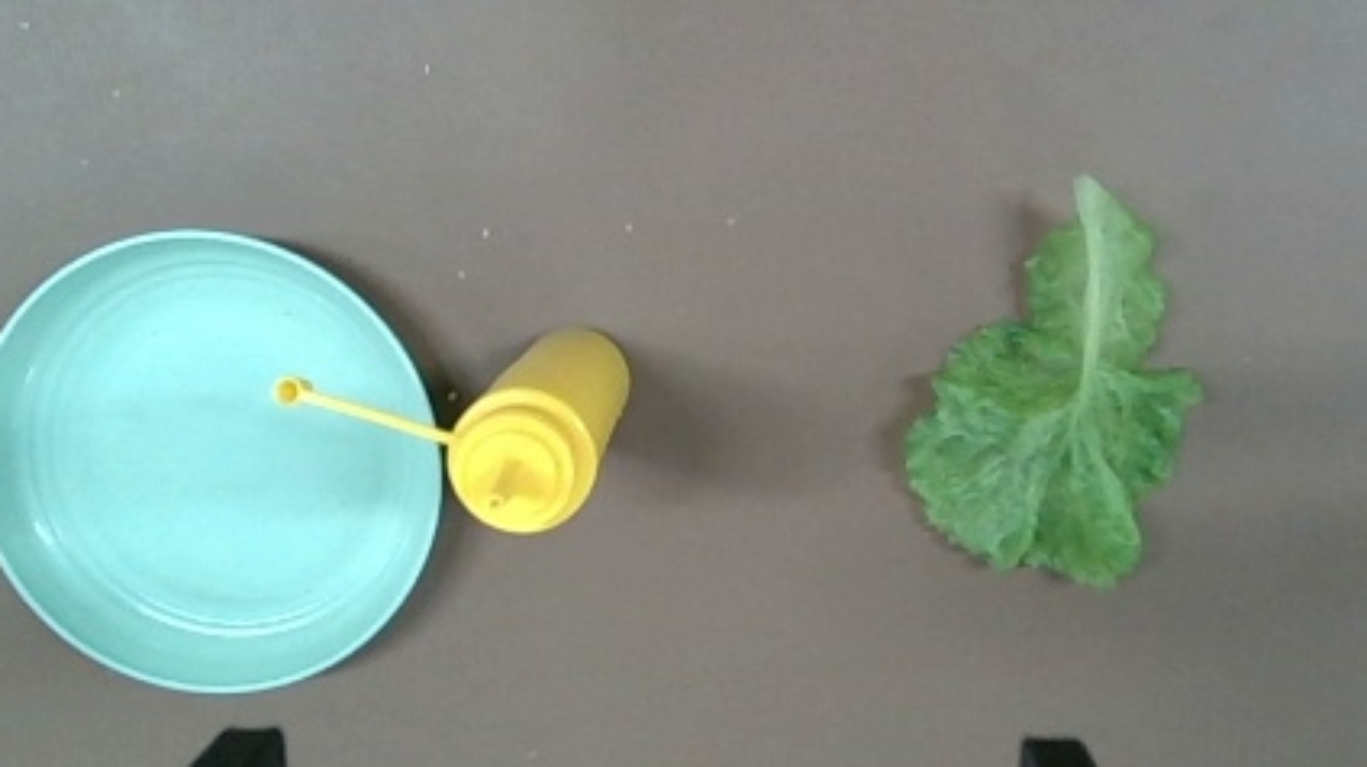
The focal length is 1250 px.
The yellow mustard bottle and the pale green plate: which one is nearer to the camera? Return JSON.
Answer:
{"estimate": "yellow mustard bottle"}
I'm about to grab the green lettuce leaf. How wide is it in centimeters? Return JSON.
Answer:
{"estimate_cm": 10.2}
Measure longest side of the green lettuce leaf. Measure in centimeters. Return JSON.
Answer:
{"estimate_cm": 15.8}
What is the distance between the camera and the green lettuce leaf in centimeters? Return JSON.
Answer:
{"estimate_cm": 51.6}
